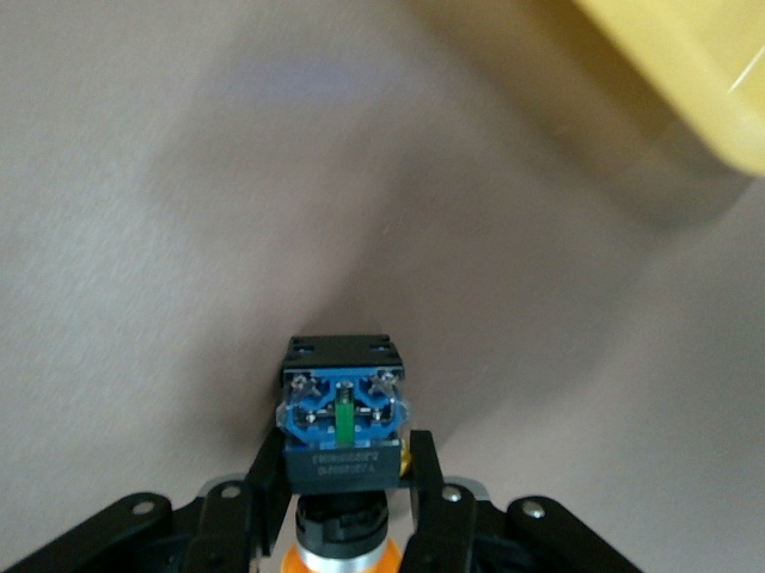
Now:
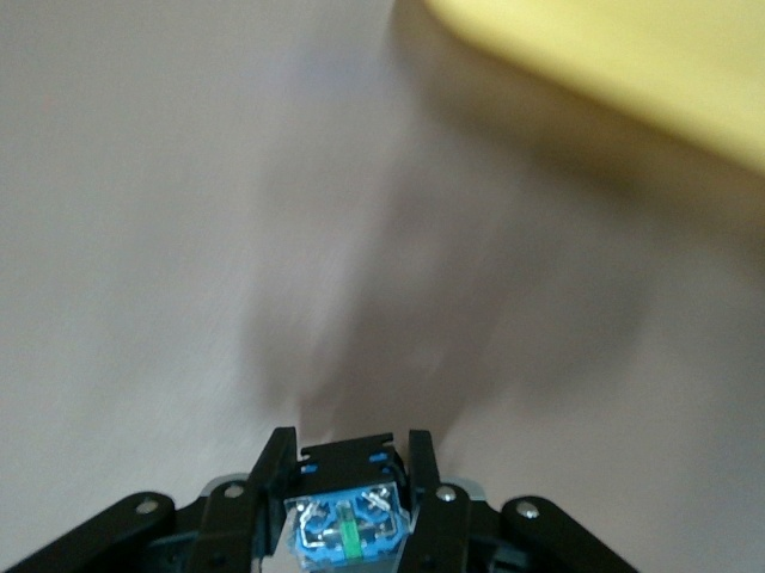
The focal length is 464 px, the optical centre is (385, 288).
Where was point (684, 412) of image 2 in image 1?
[356, 243]
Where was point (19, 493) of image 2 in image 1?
out of view
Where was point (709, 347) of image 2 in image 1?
[400, 170]
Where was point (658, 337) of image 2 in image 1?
[341, 138]
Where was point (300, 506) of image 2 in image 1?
moved
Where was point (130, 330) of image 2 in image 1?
out of view
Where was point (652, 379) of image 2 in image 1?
[324, 190]
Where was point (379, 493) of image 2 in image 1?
moved
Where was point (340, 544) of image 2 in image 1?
moved
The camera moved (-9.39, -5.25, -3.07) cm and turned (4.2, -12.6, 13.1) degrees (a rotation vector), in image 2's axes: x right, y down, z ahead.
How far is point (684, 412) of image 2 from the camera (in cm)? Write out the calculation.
Same point in image 1: (356, 243)
Lens distortion: small
With the camera's turn undone = (356, 243) rotated by (-4.2, 12.6, -13.1) degrees = (452, 273)
Shift in x = 452 - 684 = -232 px
Pixels from centre = 452 - 385 = 67 px
Depth = (focal length * move right - pixels from centre * move ahead) / shift = (464 * (-9.39) - 67 * (-3.07)) / (-232) = (-4356.96 - (-205.69)) / (-232) = -4151.27 / (-232) = 17.9 cm
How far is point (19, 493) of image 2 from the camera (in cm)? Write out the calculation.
Same point in image 1: out of view, so can't triangulate
Depth ≈ 17.6 cm
